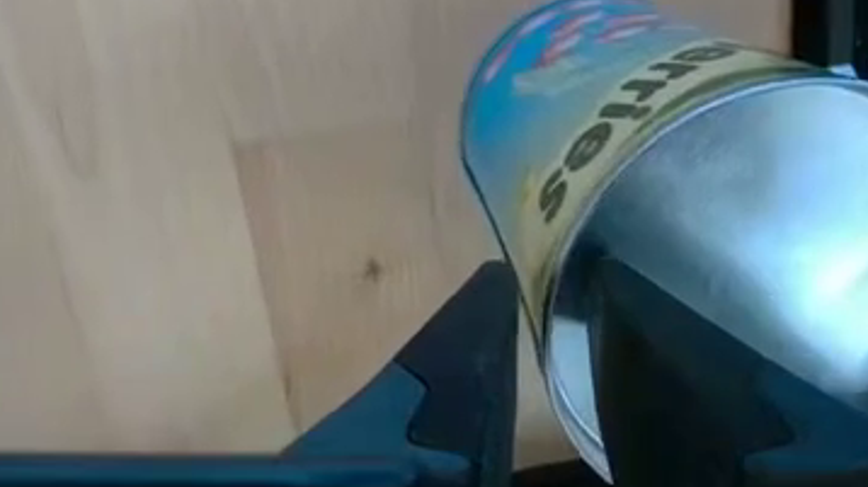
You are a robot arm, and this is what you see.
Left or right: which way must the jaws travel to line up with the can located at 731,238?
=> right
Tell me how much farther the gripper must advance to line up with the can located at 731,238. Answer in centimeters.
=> 0.7 centimeters
